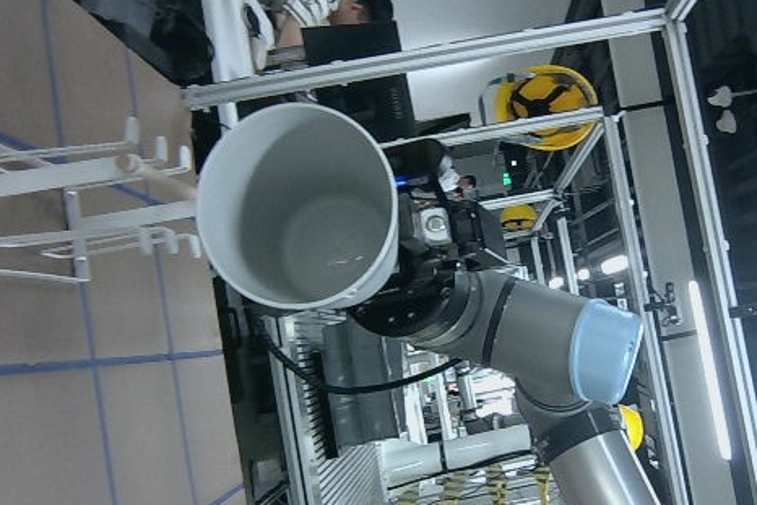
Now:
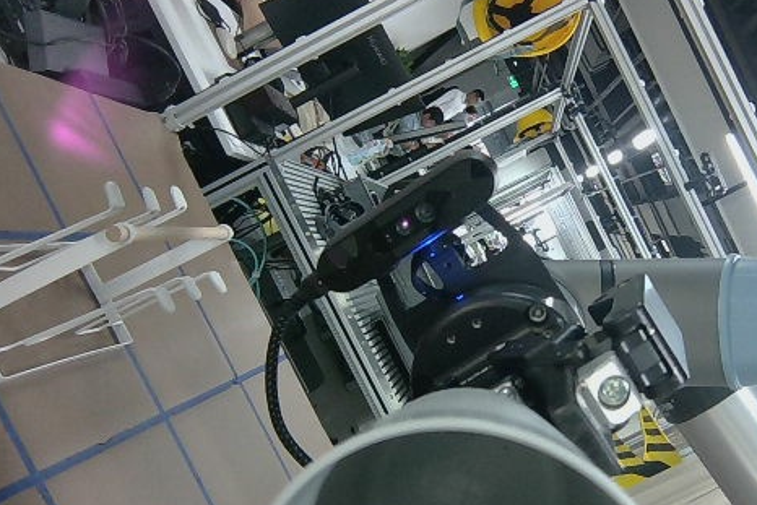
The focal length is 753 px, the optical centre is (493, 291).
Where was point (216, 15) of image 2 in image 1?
[257, 26]
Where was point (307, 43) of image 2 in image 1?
[333, 69]
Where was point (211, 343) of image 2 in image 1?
[160, 312]
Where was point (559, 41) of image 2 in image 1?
[567, 142]
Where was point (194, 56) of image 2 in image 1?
[225, 54]
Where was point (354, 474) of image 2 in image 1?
moved
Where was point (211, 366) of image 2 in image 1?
[152, 334]
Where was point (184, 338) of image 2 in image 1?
[136, 297]
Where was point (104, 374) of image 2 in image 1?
[54, 301]
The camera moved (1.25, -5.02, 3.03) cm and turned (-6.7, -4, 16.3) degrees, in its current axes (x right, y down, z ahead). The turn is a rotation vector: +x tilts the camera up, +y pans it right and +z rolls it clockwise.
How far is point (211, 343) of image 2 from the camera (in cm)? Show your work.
In image 1: (160, 312)
Lens distortion: small
Corrected for the turn = (160, 312) rotated by (6.7, 4, -16.3) degrees = (228, 308)
Disparity in y = 308 − 343 = -35 px
Pixels from centre = 308 − 291 = 17 px
Depth = (focal length × move down − pixels from centre × move ahead) ÷ disparity = (753 × (-5.02) − 17 × 3.03) ÷ (-35) = (-3780.06 − 51.51) ÷ (-35) = -3831.57 ÷ (-35) = 109.5 cm
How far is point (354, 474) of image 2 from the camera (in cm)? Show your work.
In image 1: it moved, so can't triangulate
Depth by eye ≈ 18.5 cm
